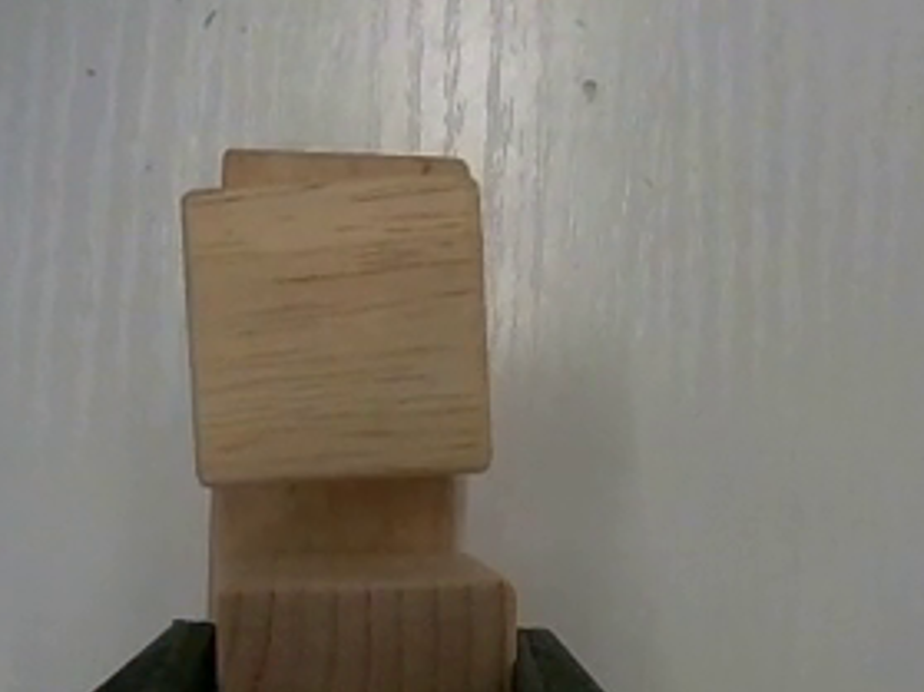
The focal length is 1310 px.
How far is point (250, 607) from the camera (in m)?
0.128
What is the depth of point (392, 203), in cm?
12.7
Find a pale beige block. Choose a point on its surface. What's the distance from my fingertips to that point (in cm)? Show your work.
Where the fingertips would meet: at (362, 657), depth ≈ 14.9 cm
Pale beige block: at (336, 299), depth ≈ 12.8 cm
Forward = object depth - fingertip depth = 12.8 - 14.9 = -2.1 cm
Right of the fingertips ≈ -0.2 cm
Down from the fingertips ≈ -3.8 cm
Total distance = √(forward² + right² + down²) = √((-2.1)² + (-0.2)² + (-3.8)²) = 4.3 cm
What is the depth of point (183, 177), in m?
0.170
